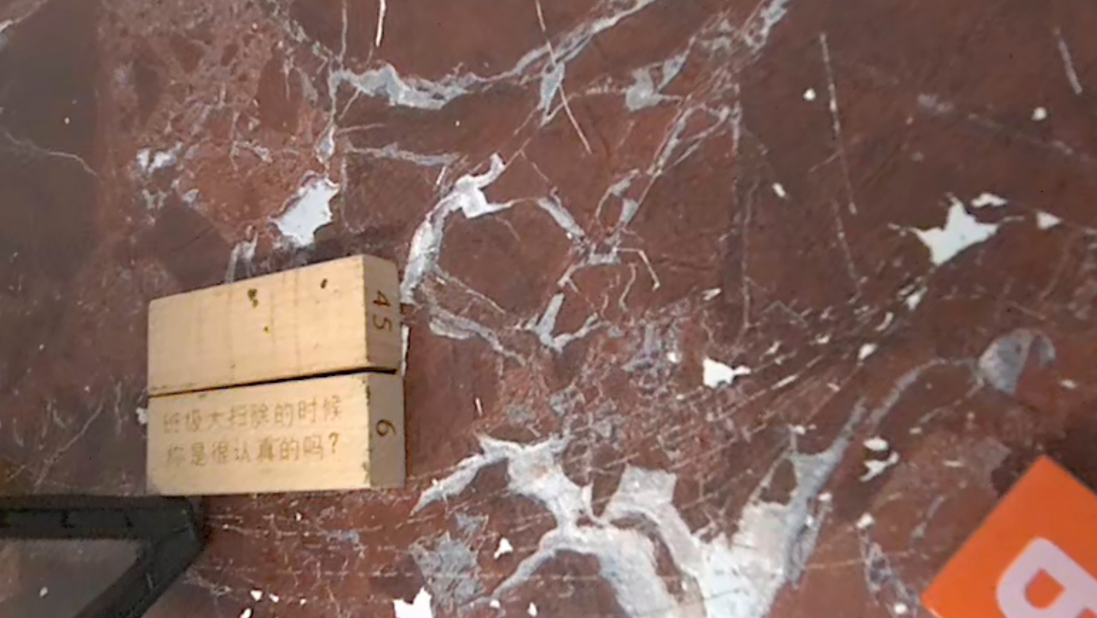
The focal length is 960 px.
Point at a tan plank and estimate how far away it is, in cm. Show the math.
Location: (300, 322)
Opposite edges: (267, 277), (278, 379)
Size in the image = √((278 − 267)² + (379 − 277)²) = 103 px
True size ≈ 2.4 cm
Depth = focal length × true size / size in the image = 960 × 2.4 / 103 = 22.4 cm
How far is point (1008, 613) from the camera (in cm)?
15.1
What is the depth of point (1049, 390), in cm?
16.6
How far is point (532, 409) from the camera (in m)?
0.22
